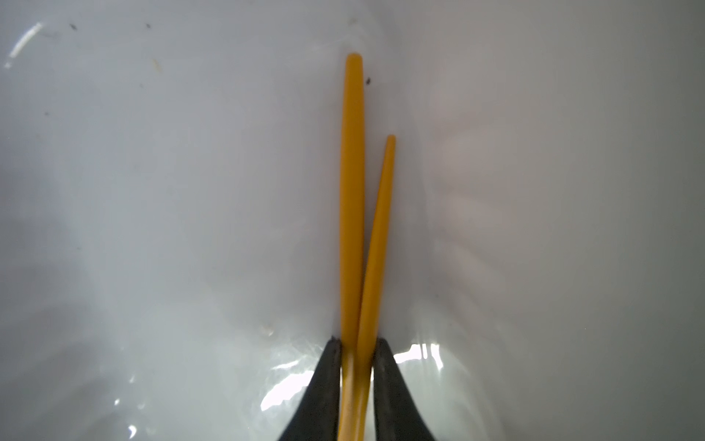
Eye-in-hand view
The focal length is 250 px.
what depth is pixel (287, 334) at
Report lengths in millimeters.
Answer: 95 mm
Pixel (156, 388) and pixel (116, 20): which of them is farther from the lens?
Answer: pixel (156, 388)
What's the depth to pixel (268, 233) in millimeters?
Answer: 87 mm
